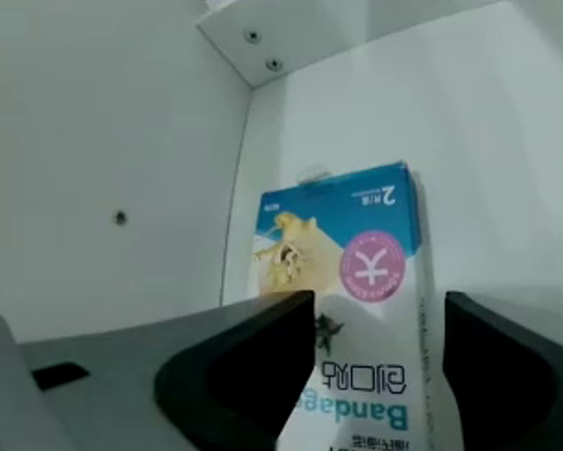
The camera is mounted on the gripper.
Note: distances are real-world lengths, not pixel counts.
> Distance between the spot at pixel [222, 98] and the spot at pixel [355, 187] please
around 15 cm
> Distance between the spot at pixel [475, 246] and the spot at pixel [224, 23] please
around 23 cm
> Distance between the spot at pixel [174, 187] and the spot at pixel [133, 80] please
around 7 cm
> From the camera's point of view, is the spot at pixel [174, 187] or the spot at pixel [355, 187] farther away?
the spot at pixel [174, 187]
